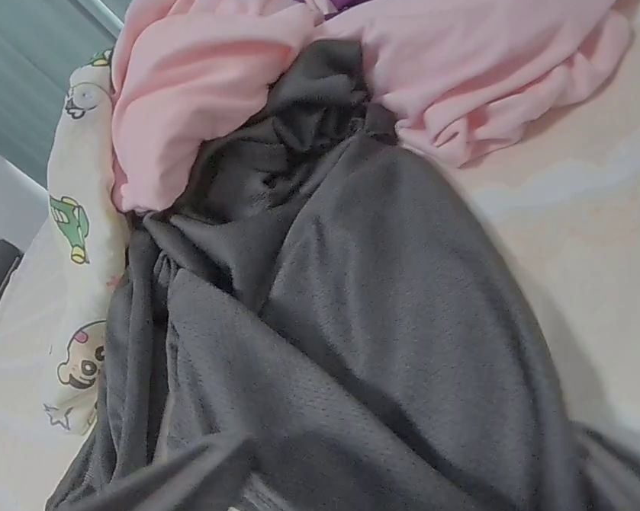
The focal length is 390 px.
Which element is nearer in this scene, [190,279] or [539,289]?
[539,289]

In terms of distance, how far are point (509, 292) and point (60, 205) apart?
0.246 meters

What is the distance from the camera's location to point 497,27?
0.406 feet

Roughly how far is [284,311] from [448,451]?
0.077 meters

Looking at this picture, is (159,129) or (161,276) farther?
(161,276)

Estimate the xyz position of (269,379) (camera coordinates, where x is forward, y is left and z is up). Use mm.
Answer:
(117, 16, -37)

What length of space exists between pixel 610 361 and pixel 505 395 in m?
0.026

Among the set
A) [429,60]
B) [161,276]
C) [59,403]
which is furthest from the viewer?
[59,403]

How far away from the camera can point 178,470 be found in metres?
0.077

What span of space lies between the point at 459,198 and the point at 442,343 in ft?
0.172

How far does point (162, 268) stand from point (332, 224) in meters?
0.092

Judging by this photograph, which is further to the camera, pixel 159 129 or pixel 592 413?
pixel 159 129

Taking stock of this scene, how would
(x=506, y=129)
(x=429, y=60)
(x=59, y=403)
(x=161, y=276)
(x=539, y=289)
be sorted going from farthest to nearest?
(x=59, y=403), (x=161, y=276), (x=429, y=60), (x=506, y=129), (x=539, y=289)

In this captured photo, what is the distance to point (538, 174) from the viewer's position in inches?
4.49

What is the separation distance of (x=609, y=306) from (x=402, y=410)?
0.195 feet

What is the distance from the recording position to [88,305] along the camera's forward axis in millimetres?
217

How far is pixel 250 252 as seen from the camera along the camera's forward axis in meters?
0.159

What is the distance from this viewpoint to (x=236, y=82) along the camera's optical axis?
0.155 m

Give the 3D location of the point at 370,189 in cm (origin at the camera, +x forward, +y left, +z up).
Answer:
(14.8, -1.9, 2.5)

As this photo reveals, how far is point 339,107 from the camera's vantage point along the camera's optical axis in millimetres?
169

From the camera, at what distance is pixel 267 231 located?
0.535ft

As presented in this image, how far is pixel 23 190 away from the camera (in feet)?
7.851

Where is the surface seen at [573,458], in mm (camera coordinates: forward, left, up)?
(67, -52, -44)
